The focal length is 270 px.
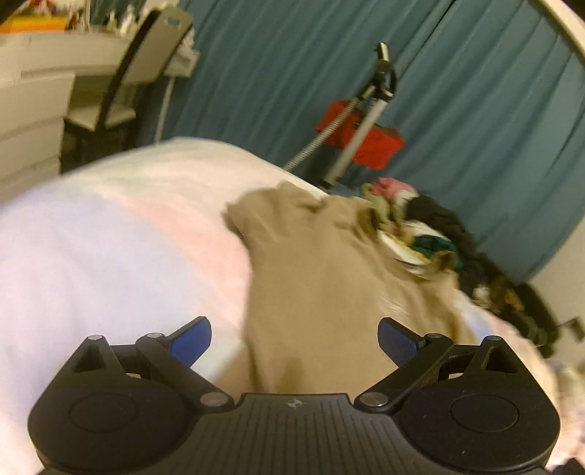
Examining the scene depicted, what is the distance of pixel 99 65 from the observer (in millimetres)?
605

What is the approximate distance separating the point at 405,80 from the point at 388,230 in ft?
2.635

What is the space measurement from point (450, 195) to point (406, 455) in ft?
5.398

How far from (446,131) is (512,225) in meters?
0.753

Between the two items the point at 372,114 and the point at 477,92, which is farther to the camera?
the point at 477,92

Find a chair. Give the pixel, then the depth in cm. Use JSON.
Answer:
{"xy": [148, 52], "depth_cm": 68.8}

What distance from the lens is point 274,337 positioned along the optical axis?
23.5 centimetres

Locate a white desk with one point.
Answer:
(32, 95)

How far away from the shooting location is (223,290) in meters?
0.261

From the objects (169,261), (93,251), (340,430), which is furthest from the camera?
(169,261)

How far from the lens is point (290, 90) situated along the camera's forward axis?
126.0 centimetres

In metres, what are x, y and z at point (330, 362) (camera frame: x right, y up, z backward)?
(0.034, -0.106, -0.249)

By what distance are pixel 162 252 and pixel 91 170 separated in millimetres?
168

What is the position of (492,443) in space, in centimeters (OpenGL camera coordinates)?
(4.1, -4.0, -3.4)

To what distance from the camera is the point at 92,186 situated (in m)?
0.241

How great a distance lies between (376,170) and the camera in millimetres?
1392

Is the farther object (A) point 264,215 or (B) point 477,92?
(B) point 477,92

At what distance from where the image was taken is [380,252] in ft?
1.489

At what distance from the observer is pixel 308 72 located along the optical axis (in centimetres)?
119.7
